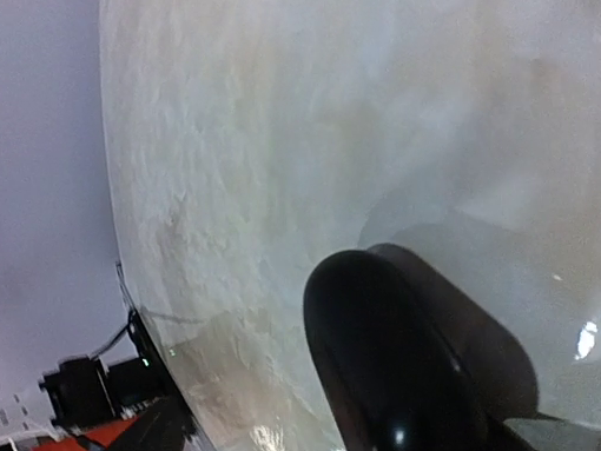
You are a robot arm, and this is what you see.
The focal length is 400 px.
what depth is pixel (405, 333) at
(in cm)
~7.6 cm

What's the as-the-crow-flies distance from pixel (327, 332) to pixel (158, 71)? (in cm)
~22.3 cm

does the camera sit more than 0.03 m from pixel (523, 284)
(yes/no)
Yes

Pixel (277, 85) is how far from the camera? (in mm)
~134 mm

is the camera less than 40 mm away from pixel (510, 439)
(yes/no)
No

